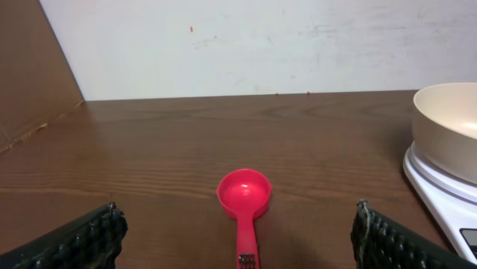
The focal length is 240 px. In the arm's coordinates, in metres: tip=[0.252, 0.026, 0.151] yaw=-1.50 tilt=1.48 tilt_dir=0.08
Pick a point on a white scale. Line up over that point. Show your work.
White scale: pixel (448, 193)
Where the gripper would land: below the picture
Offset right in the picture ≈ 0.221 m
Offset up in the picture ≈ 0.131 m
Picture right, in the arm's axes = (cos(yaw), sin(yaw)) = (cos(-1.50), sin(-1.50)) = (0.071, -0.997)
Picture up, in the arm's axes = (-sin(yaw), cos(yaw)) = (0.997, 0.071)
Move = offset right × picture right + offset up × picture up = 0.221 × (0.071, -0.997) + 0.131 × (0.997, 0.071) = (0.146, -0.211) m
Target = tip + move = (0.252, 0.026) + (0.146, -0.211) = (0.398, -0.185) m
Distance to move = √(0.146² + (-0.211)²) = 0.257 m
Lined up already (within 0.02 m)? 0.257 ≥ 0.02, so no
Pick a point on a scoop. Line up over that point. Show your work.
Scoop: pixel (244, 190)
Where the gripper would land: below the picture
Offset right in the picture ≈ -0.008 m
Offset up in the picture ≈ 0.166 m
Picture right, in the arm's axes = (cos(yaw), sin(yaw)) = (cos(-1.50), sin(-1.50)) = (0.071, -0.997)
Picture up, in the arm's axes = (-sin(yaw), cos(yaw)) = (0.997, 0.071)
Move = offset right × picture right + offset up × picture up = -0.008 × (0.071, -0.997) + 0.166 × (0.997, 0.071) = (0.165, 0.020) m
Target = tip + move = (0.252, 0.026) + (0.165, 0.020) = (0.417, 0.046) m
Distance to move = √(0.165² + 0.020²) = 0.166 m
Lined up already (within 0.02 m)? 0.166 ≥ 0.02, so no
